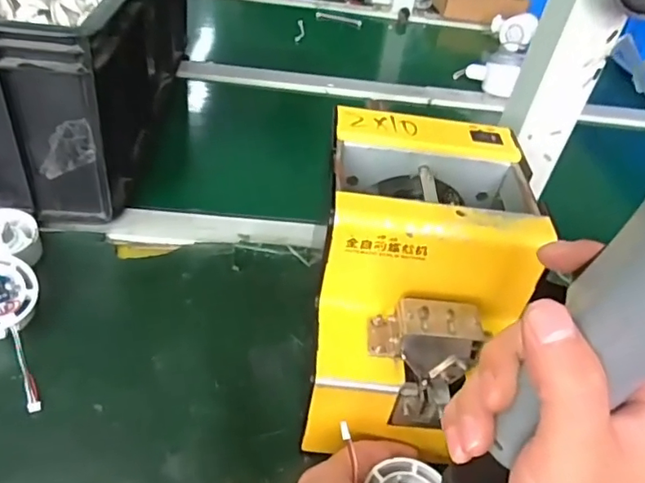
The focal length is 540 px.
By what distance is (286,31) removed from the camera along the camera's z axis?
0.956 m

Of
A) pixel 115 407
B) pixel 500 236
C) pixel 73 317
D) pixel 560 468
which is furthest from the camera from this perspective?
pixel 73 317

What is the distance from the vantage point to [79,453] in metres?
0.318

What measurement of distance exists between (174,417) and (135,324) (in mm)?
87

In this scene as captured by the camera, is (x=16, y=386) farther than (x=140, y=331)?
No

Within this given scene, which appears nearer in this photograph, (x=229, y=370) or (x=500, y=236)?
(x=500, y=236)

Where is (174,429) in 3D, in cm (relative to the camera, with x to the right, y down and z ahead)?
(-9.1, 11.5, 33.1)

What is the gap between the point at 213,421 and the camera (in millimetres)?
336

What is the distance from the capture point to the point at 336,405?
29.3 cm

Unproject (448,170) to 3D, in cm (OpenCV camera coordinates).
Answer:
(8.3, -4.7, 35.5)

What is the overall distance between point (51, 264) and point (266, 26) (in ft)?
2.202

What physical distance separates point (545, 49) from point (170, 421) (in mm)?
354

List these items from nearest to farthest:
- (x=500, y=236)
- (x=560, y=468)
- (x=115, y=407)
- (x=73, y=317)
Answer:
(x=560, y=468)
(x=500, y=236)
(x=115, y=407)
(x=73, y=317)

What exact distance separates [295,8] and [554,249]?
86.2 cm

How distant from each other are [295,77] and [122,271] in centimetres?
41.4

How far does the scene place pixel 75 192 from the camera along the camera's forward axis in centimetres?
44.3

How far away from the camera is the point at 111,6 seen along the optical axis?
40.1 centimetres

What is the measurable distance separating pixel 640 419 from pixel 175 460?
244 millimetres

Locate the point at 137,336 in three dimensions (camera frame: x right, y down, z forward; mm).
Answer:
(-132, 68, 386)

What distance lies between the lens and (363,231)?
11.19 inches

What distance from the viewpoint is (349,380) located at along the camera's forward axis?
0.286 metres

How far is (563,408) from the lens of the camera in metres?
0.169

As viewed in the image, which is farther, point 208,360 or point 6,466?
point 208,360
